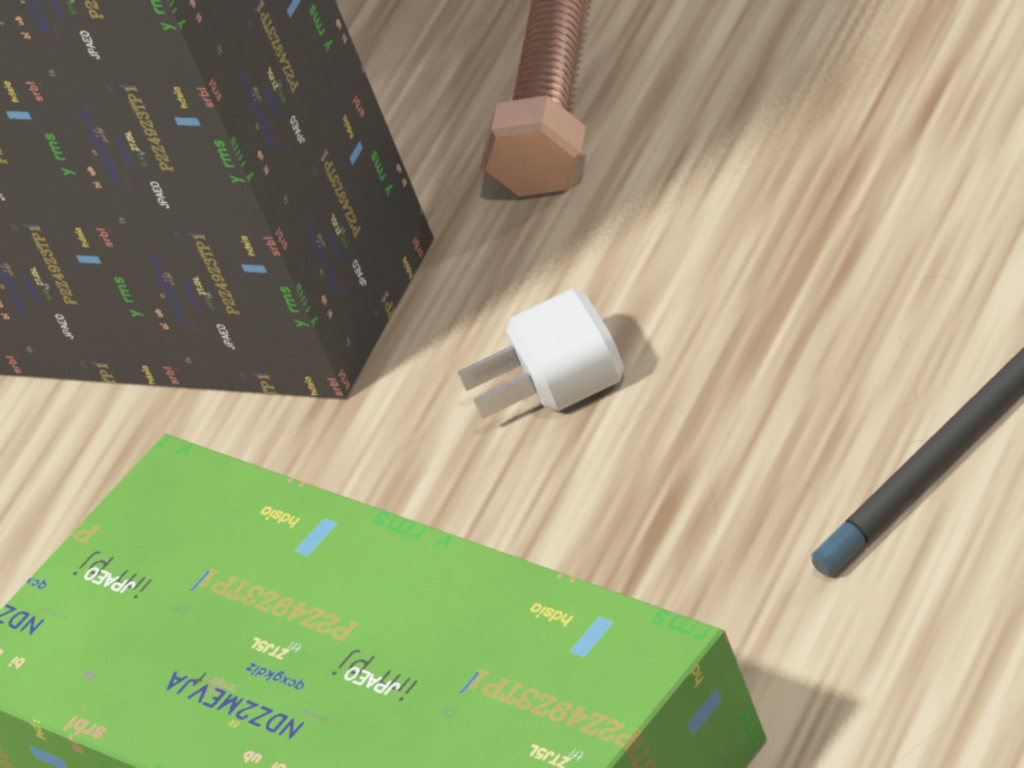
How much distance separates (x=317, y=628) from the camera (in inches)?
41.72

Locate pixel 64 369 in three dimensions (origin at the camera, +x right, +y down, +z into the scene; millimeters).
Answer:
(-122, -4, 1216)

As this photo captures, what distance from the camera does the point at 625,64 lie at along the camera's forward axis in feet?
4.093

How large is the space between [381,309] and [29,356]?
0.101m

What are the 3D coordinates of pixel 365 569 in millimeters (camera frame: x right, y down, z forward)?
(-35, 44, 1070)

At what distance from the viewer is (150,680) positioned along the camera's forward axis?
3.490 ft

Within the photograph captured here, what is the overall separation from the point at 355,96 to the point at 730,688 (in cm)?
22.5

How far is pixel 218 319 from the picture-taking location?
46.23 inches

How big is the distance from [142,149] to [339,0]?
188 millimetres

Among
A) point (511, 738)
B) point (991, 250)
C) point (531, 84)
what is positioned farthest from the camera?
point (531, 84)

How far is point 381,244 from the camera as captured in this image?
119.0 cm

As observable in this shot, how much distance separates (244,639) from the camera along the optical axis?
1.064 meters

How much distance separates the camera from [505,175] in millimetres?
1212

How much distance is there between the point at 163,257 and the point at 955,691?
9.97 inches

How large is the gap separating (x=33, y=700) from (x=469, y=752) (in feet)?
0.391

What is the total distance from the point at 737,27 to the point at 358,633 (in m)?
0.267

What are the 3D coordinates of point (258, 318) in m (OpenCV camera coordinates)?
(-0.066, -0.017, 1.167)

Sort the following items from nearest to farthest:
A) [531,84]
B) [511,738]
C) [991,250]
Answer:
[511,738]
[991,250]
[531,84]

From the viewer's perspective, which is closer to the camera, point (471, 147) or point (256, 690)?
point (256, 690)

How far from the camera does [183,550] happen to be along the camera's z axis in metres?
1.094

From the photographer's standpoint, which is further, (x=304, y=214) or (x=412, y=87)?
(x=412, y=87)

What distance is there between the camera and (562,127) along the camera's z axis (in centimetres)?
120.4
